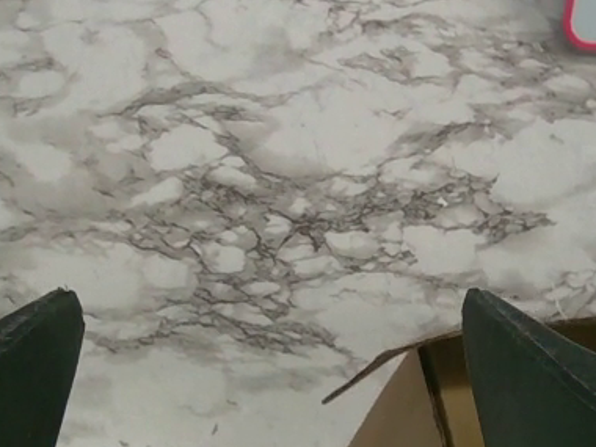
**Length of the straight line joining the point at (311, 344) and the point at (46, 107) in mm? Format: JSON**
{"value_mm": 270}

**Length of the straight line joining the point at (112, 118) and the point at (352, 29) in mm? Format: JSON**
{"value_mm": 225}

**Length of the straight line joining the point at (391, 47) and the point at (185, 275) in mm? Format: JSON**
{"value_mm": 278}

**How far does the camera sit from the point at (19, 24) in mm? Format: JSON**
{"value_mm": 552}

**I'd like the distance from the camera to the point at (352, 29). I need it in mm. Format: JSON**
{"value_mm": 599}

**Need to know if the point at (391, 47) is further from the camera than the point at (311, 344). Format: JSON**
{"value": true}

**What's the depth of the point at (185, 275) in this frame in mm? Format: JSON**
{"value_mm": 470}

